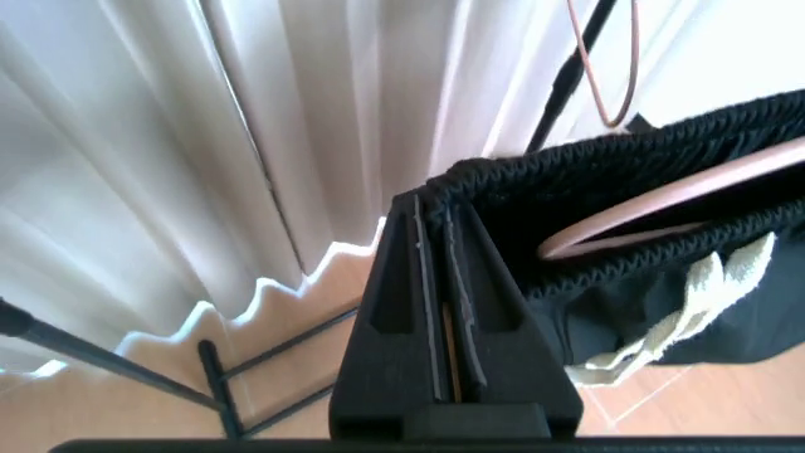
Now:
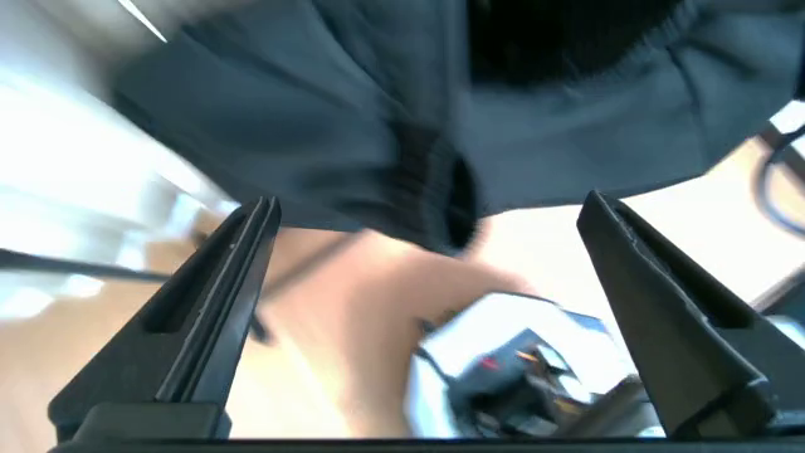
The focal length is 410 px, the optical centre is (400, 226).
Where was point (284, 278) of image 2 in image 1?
[283, 399]
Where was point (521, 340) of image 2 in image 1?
out of view
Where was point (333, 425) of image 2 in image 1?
out of view
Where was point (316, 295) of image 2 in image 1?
[317, 424]
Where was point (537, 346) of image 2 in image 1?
out of view
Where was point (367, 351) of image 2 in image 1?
out of view
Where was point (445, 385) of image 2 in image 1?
out of view
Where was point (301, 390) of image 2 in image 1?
out of view
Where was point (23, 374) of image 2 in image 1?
out of view
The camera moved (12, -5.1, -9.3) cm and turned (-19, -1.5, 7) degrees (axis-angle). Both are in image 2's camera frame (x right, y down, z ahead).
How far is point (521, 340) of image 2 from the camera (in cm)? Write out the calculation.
Same point in image 1: out of view, so can't triangulate
Estimated depth ≈ 101.3 cm
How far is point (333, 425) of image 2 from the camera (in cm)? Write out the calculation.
Same point in image 1: out of view, so can't triangulate
Estimated depth ≈ 123.3 cm
